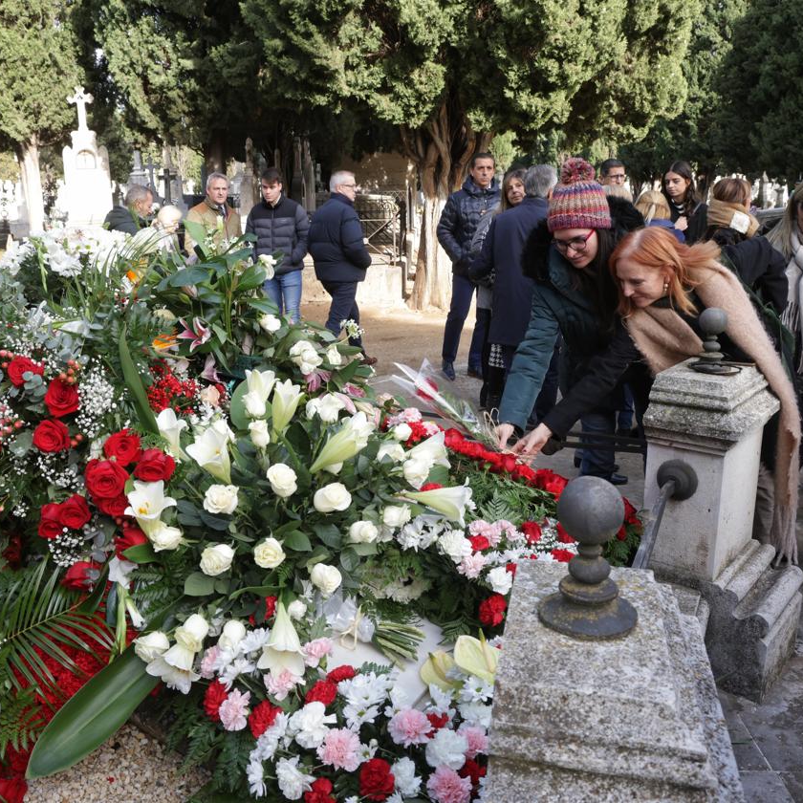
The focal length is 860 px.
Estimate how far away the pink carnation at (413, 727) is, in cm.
218.6
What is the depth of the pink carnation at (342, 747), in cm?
216.8
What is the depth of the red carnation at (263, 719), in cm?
227.1
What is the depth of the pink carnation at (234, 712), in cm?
227.7
